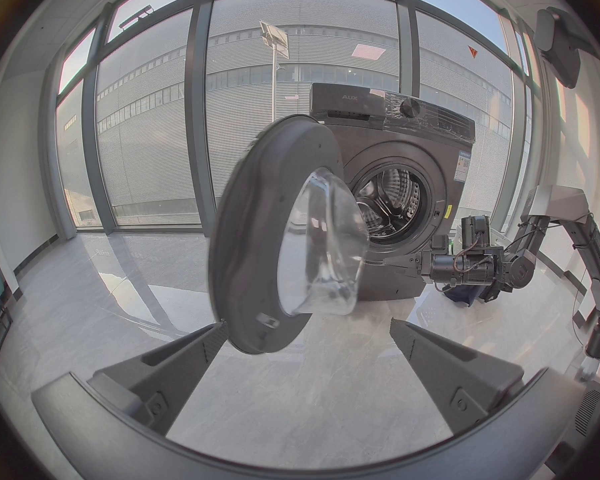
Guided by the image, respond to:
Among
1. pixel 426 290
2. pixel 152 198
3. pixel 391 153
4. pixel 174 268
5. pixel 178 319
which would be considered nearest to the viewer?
pixel 391 153

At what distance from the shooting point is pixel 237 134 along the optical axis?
1.100 m

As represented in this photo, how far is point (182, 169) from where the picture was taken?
3.742ft

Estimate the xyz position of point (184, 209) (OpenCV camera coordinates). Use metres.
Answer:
(-1.008, -0.266, 1.329)

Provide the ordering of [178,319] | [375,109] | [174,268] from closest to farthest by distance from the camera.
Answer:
[375,109] < [178,319] < [174,268]

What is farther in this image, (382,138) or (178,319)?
(178,319)

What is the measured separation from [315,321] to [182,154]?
1.433 m

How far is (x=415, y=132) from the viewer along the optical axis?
1.332 feet

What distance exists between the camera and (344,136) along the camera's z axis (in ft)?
1.444

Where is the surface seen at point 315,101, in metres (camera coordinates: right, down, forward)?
(0.041, -0.379, 0.389)

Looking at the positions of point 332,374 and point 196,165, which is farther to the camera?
point 196,165

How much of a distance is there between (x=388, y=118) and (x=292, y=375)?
86.4cm

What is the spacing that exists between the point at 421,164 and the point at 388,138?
15.1 cm

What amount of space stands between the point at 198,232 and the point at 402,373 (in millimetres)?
1634

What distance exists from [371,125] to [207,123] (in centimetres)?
123.5

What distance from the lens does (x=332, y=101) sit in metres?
0.385

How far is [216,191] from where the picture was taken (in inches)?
51.23

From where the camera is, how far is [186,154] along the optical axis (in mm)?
1075

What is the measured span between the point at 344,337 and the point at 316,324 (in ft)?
0.417

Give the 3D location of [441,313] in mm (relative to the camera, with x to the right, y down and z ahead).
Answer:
(699, 372, 665)

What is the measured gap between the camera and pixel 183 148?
41.25 inches

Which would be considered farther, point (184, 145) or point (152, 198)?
point (152, 198)

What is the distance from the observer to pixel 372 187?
30.89 inches
